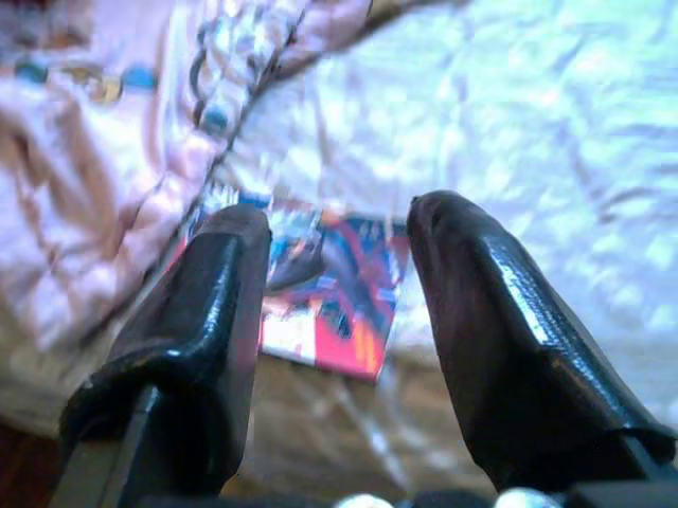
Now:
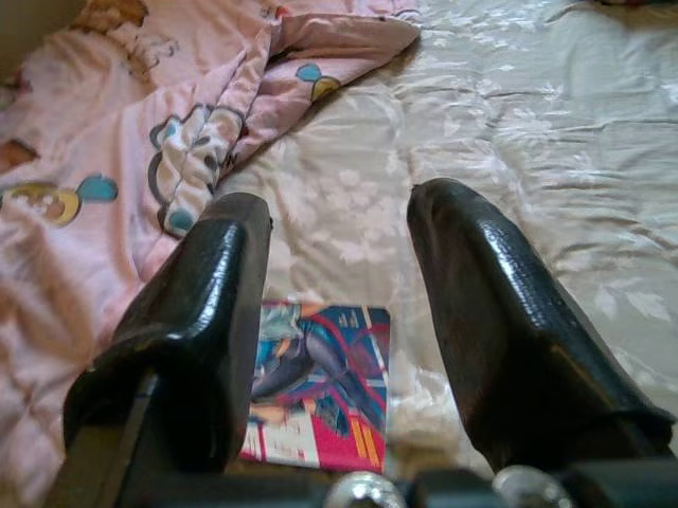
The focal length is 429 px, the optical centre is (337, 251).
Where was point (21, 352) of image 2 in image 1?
[50, 216]
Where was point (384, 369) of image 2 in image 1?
[398, 281]
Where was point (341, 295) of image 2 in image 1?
[366, 206]
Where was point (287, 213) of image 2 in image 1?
[324, 125]
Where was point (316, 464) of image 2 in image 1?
[312, 361]
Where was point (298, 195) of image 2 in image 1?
[339, 109]
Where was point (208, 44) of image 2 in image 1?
out of view
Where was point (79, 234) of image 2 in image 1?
[117, 117]
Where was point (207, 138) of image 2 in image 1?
[253, 36]
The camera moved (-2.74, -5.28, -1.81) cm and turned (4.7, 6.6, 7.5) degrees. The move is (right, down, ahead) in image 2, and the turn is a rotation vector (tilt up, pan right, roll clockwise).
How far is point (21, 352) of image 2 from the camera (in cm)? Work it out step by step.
Same point in image 1: (50, 216)
Lens distortion: small
With the camera's turn undone = (50, 216) rotated by (-4.7, -6.6, -7.5) degrees = (-28, 294)
Disparity in y = 294 − 352 = -58 px
Pixels from centre = 294 − 251 = 43 px
Depth = (focal length × move down − pixels from centre × move ahead) / disparity = (429 × (-5.28) − 43 × (-1.81)) / (-58) = (-2265.12 − (-77.83)) / (-58) = -2187.29 / (-58) = 37.7 cm
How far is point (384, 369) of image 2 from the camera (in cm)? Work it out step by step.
Same point in image 1: (398, 281)
Lens distortion: small
With the camera's turn undone = (398, 281) rotated by (-4.7, -6.6, -7.5) degrees = (354, 311)
Disparity in y = 311 − 369 = -58 px
Pixels from centre = 311 − 251 = 60 px
Depth = (focal length × move down − pixels from centre × move ahead) / disparity = (429 × (-5.28) − 60 × (-1.81)) / (-58) = (-2265.12 − (-108.6)) / (-58) = -2156.52 / (-58) = 37.2 cm
